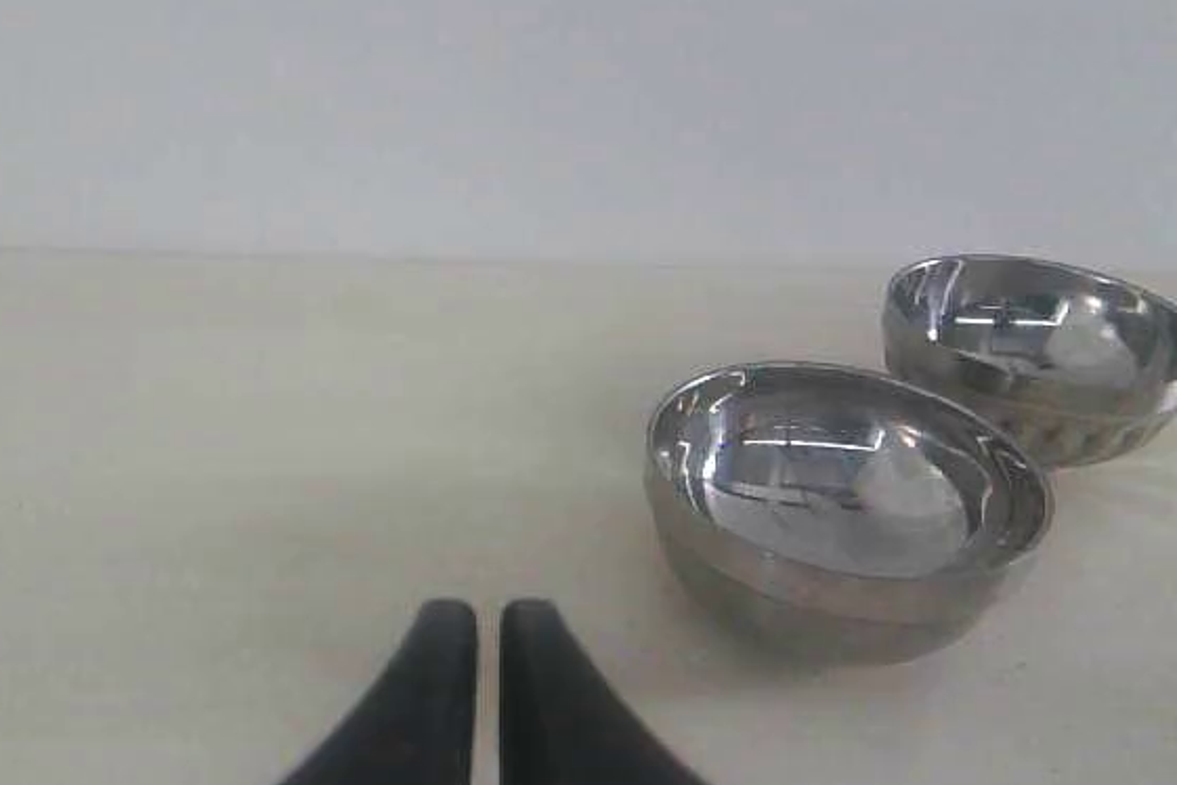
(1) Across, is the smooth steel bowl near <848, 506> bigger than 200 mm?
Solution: no
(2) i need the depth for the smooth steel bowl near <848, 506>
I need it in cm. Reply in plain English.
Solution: The smooth steel bowl near <848, 506> lies at roughly 39.2 cm from the camera.
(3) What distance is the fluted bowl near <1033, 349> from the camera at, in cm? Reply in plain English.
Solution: Seen from the camera, the fluted bowl near <1033, 349> lies at a depth of 50.0 cm.
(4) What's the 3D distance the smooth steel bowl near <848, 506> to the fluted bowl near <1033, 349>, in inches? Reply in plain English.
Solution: The Euclidean distance from the smooth steel bowl near <848, 506> to the fluted bowl near <1033, 349> measures 7.0 in.
